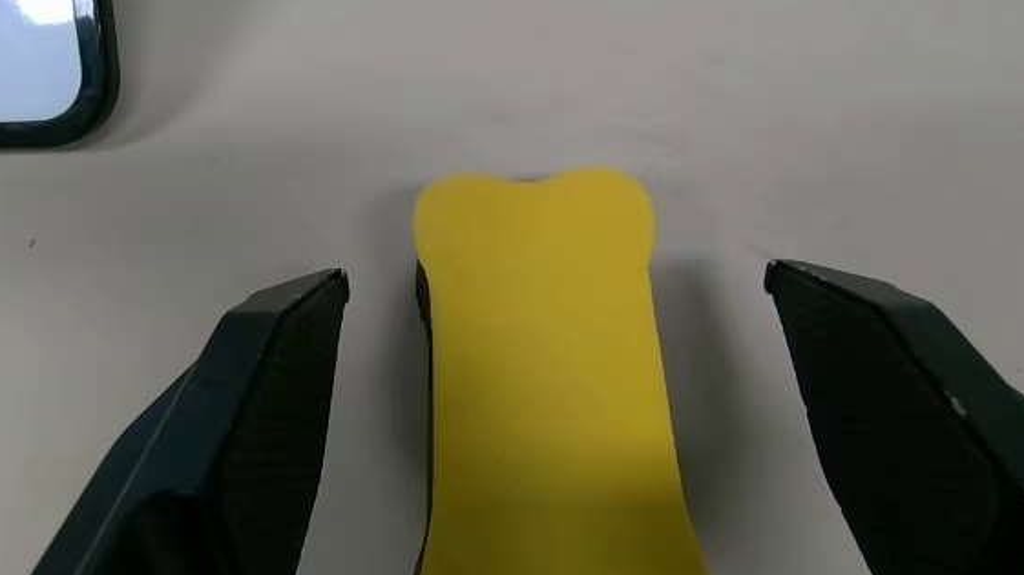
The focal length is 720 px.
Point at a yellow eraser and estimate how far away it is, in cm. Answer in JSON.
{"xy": [561, 544], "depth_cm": 8.6}
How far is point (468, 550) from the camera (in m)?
0.09
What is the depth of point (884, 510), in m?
0.08
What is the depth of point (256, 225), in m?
0.11
